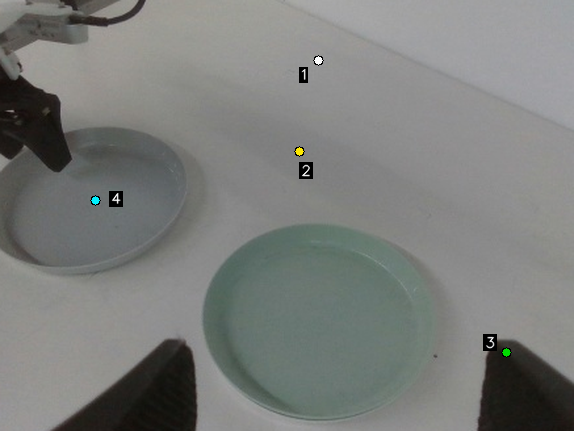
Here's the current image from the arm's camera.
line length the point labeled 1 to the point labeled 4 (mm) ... 328
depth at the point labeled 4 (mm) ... 582
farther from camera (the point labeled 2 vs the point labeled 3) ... point labeled 2
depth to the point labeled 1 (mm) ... 740
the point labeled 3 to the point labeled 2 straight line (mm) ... 531
